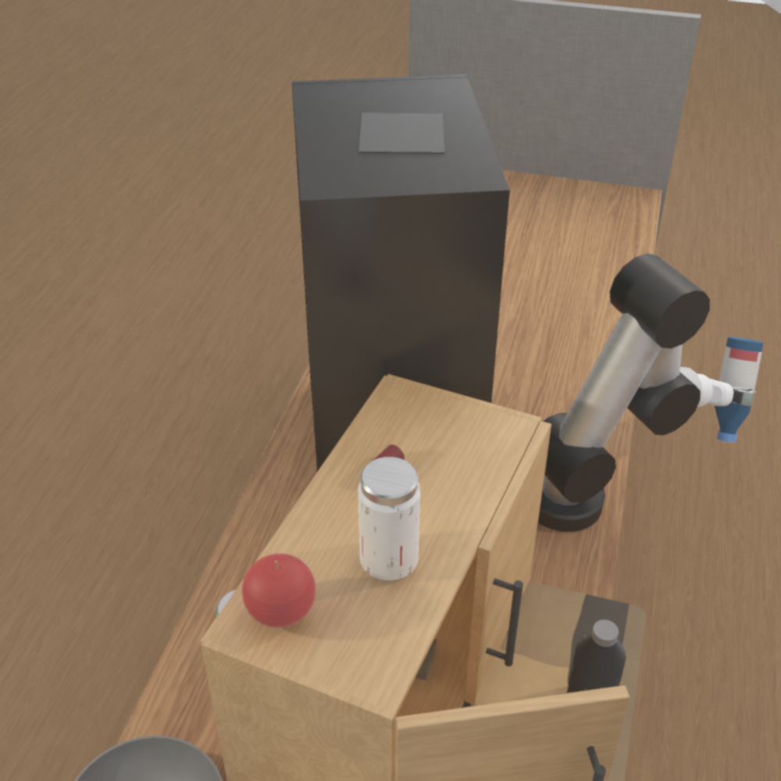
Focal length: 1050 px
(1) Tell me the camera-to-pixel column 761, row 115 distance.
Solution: 13.2 ft
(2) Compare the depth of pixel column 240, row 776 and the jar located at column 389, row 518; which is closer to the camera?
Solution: the jar located at column 389, row 518
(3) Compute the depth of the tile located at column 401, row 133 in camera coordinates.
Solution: 4.4 ft
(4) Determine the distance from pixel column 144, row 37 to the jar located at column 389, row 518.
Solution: 13.4 ft
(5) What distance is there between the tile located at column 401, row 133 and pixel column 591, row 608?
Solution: 2.3 ft
